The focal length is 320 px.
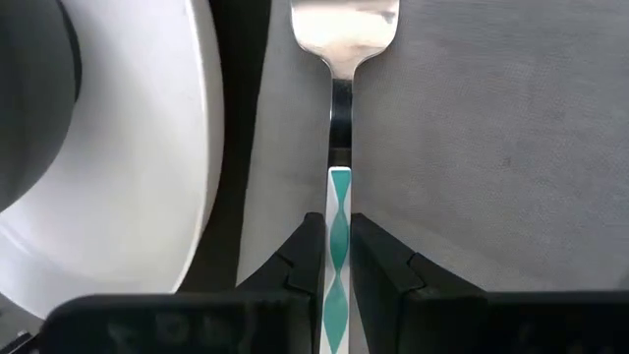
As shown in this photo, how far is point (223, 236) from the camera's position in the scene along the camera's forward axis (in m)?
0.14

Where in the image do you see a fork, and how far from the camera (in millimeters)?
(343, 24), 92 millimeters

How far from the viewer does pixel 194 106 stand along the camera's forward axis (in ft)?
0.39

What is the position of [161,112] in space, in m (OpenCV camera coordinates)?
(-0.059, -0.025, 0.125)

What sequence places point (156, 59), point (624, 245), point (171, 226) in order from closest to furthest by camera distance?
point (624, 245), point (156, 59), point (171, 226)

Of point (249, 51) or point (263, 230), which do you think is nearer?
point (249, 51)

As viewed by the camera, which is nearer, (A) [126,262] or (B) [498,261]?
(B) [498,261]

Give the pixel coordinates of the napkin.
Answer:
(491, 147)

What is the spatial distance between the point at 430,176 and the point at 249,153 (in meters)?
0.07

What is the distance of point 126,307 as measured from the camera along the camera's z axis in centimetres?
3.3

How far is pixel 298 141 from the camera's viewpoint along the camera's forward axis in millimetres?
113

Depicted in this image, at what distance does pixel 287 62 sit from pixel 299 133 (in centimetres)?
2.4

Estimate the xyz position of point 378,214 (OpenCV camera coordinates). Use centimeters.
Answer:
(2.2, 1.3, 10.8)

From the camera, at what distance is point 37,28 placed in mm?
108

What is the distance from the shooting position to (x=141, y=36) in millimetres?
117

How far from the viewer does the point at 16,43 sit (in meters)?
0.10

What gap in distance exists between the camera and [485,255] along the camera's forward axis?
99mm

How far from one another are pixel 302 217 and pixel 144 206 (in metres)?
0.08

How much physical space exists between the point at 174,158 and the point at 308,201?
0.192 ft
